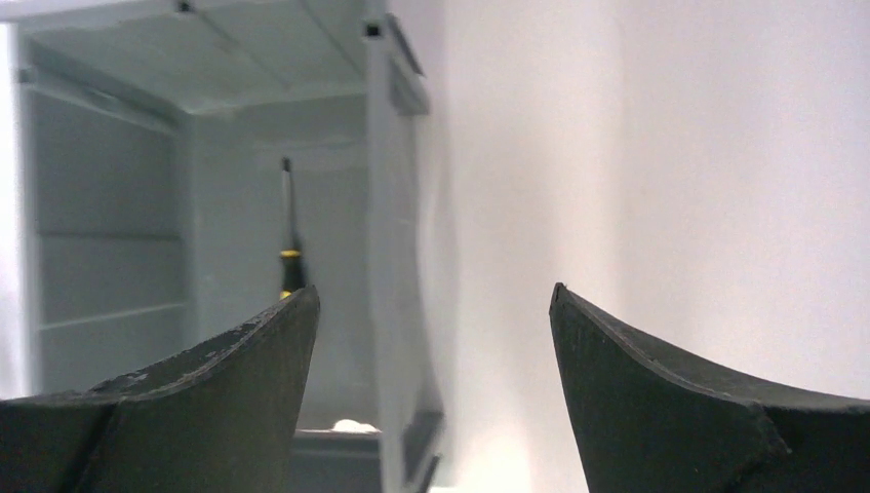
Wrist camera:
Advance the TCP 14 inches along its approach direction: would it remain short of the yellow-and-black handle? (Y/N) N.
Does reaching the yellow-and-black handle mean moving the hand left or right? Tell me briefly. Left!
